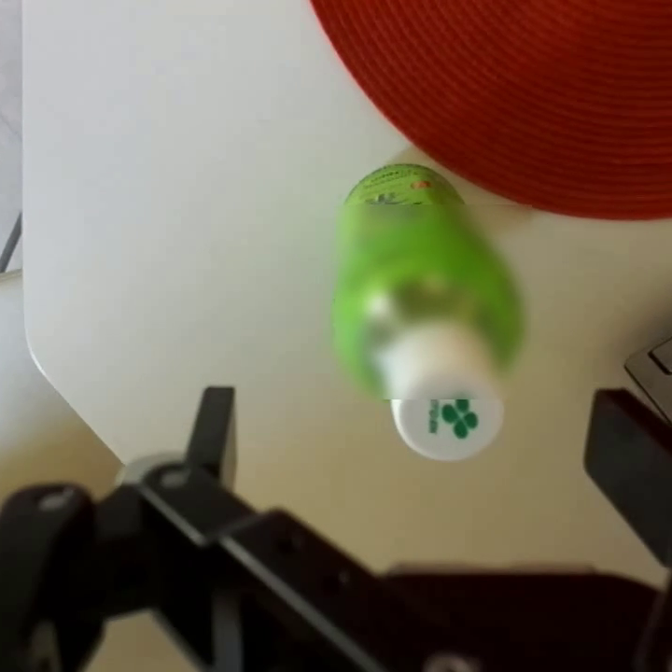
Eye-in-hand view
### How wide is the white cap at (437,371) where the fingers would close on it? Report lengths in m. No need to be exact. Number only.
0.03

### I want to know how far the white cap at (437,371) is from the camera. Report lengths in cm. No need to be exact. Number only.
18

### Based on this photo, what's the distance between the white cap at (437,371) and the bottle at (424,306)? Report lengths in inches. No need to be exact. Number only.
1

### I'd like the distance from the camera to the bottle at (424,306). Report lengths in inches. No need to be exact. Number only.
8

